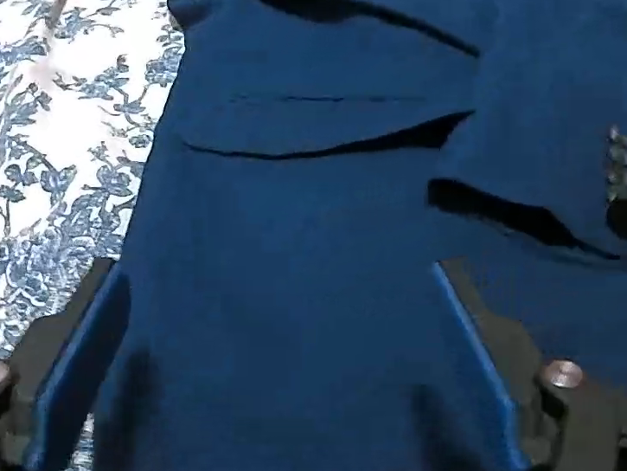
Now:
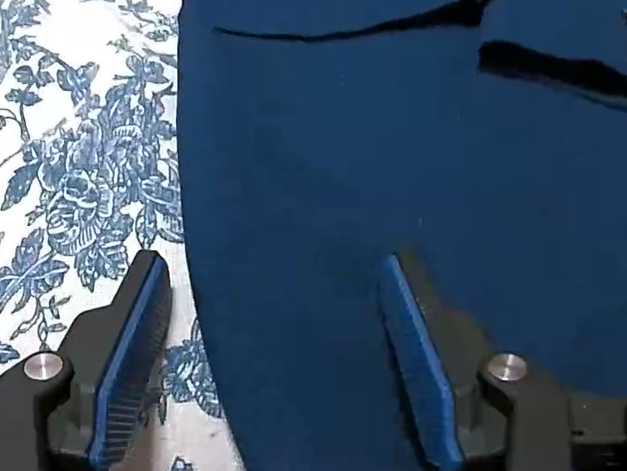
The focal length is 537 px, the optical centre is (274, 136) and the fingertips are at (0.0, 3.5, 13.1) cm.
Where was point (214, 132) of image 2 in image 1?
[155, 255]
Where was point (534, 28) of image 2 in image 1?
[493, 159]
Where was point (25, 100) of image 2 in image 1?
[11, 197]
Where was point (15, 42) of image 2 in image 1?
[10, 140]
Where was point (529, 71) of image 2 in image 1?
[476, 212]
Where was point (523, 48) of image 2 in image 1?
[471, 188]
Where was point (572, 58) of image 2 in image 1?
[520, 202]
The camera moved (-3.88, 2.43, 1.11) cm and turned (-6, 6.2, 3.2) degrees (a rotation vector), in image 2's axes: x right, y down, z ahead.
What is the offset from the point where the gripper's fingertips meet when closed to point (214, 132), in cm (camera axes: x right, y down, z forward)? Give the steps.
Same point in image 1: (155, 255)
Lens distortion: small
Corrected for the turn = (155, 255) rotated by (6, -6.2, -3.2) degrees = (101, 208)
Parallax in x = 101 - 214 = -113 px
Pixels from centre = 101 - 274 = -173 px
Depth = (focal length * move right - pixels from centre * move ahead) / parallax = (537 * (-3.88) - (-173) * 1.11) / (-113) = (-2083.56 - (-192.03)) / (-113) = -1891.53 / (-113) = 16.7 cm
Right of the camera = (x - centre x) * depth / focal length = (214 - 274) * 16.7 / 537 = -1.9 cm
Down from the camera = (y - centre y) * depth / focal length = (132 - 136) * 16.7 / 537 = -0.1 cm
Offset = (right, down, depth) - fingertips = (-1.9, -0.1, 16.7) - (0.0, 3.5, 13.1) = (-1.9, -3.6, 3.6) cm
Between the fingers? no
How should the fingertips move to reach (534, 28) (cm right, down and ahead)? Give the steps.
Same point in image 1: (493, 159)
Lens distortion: too large to triangulate
Depth ~ 19.4 cm
Right of the camera ~ 10.4 cm
Down from the camera ~ -4.3 cm
Offset = (right, down, depth) - fingertips = (10.4, -4.3, 19.4) - (0.0, 3.5, 13.1) = (10.4, -7.8, 6.3) cm
Between the fingers? no
